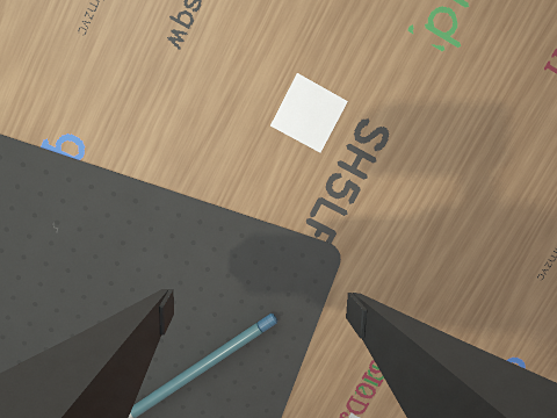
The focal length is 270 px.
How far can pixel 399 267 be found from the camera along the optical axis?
191mm

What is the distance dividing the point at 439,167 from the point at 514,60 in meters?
0.077

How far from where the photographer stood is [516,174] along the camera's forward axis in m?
0.197

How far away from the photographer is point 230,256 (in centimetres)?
16.9

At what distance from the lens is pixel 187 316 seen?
0.554 ft

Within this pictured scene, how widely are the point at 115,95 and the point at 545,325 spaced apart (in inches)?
12.56

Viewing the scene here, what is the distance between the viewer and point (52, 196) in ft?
0.482

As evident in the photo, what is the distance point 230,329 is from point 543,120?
0.237 meters

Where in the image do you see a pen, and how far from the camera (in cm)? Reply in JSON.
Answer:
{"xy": [203, 365], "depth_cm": 16.7}

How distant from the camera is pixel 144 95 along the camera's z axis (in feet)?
0.499

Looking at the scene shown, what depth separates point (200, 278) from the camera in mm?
167

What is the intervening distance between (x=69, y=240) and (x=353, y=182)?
0.587ft

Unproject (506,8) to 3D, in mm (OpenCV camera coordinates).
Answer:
(133, -119, 183)

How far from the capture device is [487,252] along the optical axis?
200 mm

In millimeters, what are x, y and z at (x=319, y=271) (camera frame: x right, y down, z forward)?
(24, 40, 180)
